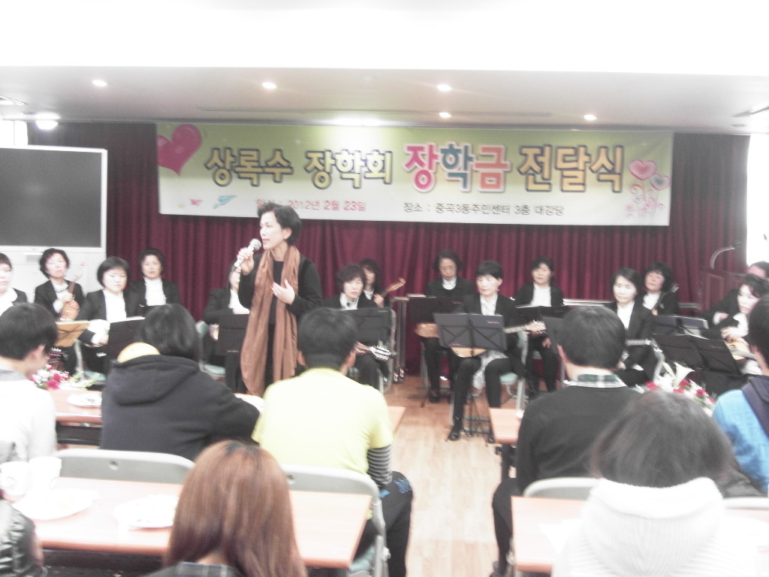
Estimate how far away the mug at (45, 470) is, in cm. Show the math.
Edge pixels: (29, 467), (61, 467)
True size ≈ 9.9 cm
Size in the image = 61 - 29 = 32 px
Focal length ≈ 780 px
Depth = focal length * true size / size in the image = 780 * 9.9 / 32 = 241.3 cm
